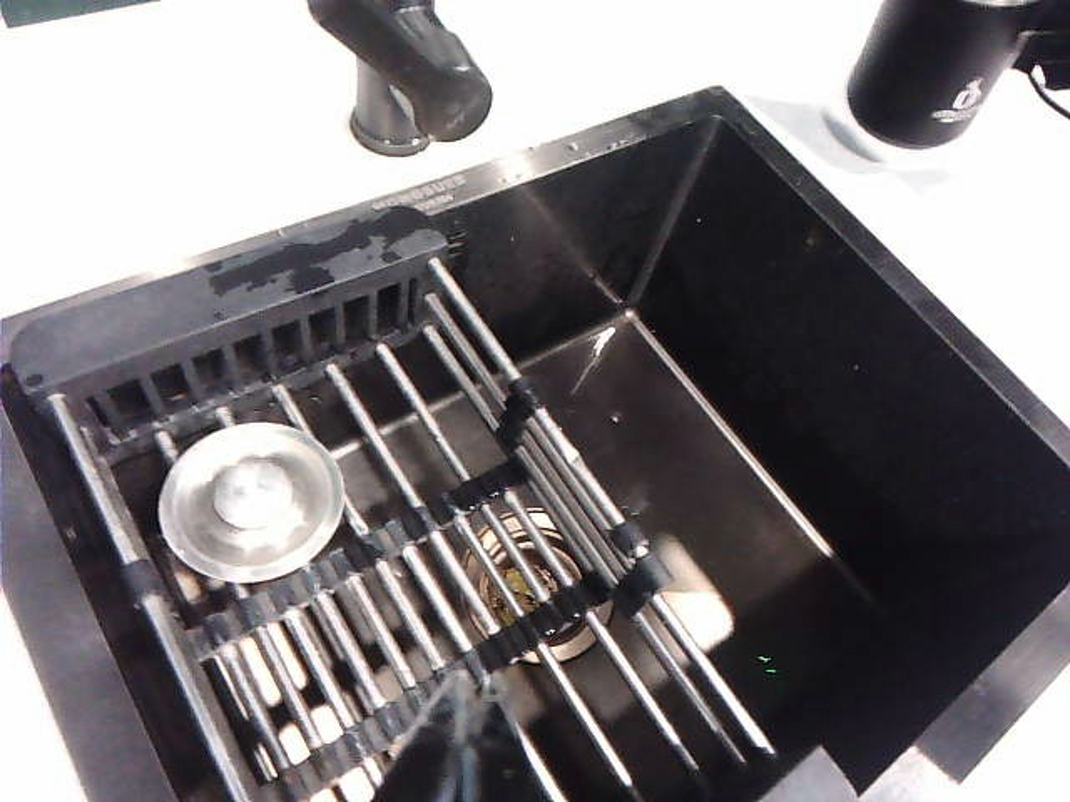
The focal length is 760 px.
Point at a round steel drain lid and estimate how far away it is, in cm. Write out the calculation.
Position in the image: (251, 500)
Endpoints: (250, 423), (250, 582)
Apparent size = 582 - 423 = 159 px
Physical size ≈ 8.5 cm
Depth = focal length · physical size / apparent size = 760 · 8.5 / 159 = 40.6 cm
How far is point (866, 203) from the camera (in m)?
0.515
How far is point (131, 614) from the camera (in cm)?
31.7
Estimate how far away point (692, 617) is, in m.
0.550
